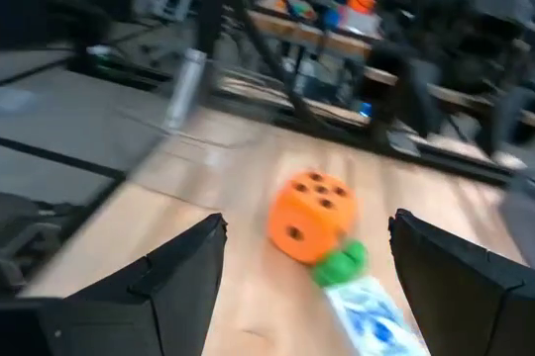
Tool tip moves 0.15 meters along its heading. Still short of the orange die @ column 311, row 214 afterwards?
yes
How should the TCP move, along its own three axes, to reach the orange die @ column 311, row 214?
right: 0.020 meters, down: 0.103 meters and forward: 0.211 meters
